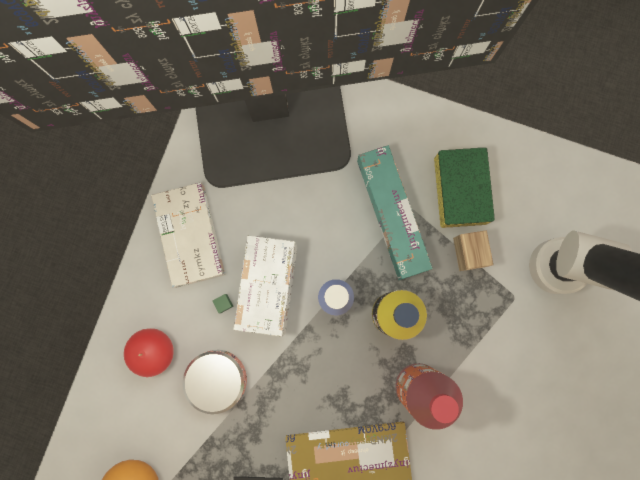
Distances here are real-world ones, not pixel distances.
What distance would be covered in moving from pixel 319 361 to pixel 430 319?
0.170m

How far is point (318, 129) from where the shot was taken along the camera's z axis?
0.836m

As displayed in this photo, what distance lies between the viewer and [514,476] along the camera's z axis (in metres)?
0.785

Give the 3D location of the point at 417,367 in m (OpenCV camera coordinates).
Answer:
(0.131, 0.171, 0.756)

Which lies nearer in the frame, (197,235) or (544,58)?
(197,235)

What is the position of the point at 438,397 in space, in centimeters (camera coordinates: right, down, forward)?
(13.2, 17.5, 62.5)

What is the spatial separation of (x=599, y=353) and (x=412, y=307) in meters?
0.323

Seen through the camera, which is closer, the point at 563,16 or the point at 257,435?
the point at 257,435

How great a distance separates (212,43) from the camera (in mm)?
564

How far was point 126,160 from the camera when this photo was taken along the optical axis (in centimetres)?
151.4

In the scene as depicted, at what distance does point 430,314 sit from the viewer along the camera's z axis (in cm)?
81.0

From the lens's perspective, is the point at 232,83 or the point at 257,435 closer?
the point at 232,83

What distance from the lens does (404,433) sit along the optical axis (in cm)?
78.0

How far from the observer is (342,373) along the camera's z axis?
0.801 m

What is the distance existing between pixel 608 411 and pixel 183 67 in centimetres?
72.6

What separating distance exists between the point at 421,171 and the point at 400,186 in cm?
6.3

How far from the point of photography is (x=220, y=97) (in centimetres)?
70.2
